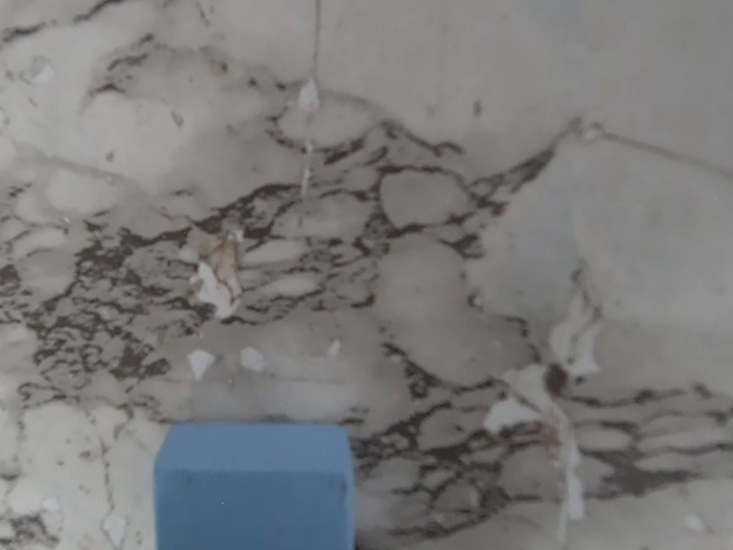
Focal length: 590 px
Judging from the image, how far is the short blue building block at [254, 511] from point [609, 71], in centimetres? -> 7.5 cm.
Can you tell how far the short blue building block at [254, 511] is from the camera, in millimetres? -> 82 mm.
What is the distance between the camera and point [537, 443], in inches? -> 3.8 in.
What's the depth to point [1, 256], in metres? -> 0.091 m.
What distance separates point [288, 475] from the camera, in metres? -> 0.082 m.
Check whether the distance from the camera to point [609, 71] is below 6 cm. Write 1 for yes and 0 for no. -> 0
